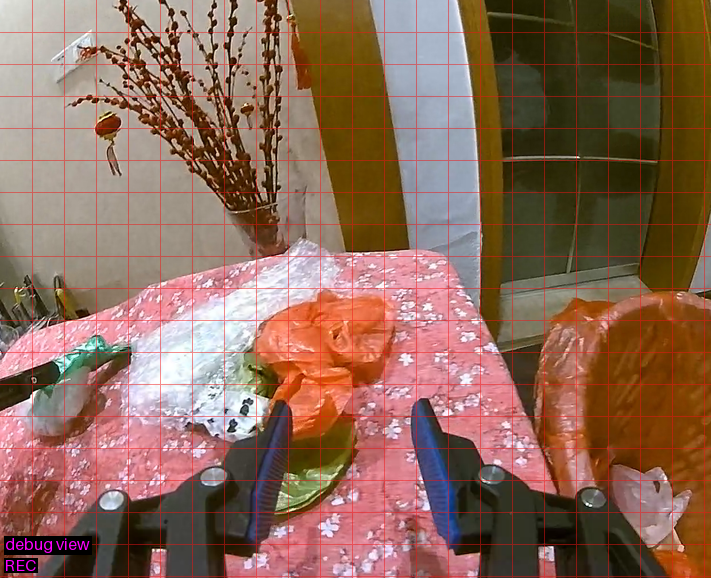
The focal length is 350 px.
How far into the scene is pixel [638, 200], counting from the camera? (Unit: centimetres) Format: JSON {"estimate_cm": 110.7}
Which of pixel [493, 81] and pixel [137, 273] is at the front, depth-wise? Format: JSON {"estimate": "pixel [493, 81]"}
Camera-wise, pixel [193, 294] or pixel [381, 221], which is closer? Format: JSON {"estimate": "pixel [193, 294]"}
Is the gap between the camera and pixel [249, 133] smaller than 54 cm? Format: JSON {"estimate": false}
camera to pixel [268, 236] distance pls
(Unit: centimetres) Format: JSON {"estimate_cm": 53.7}
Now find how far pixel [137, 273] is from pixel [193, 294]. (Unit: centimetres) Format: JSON {"estimate_cm": 77.4}
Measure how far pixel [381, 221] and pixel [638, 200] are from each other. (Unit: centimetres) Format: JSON {"estimate_cm": 118.4}
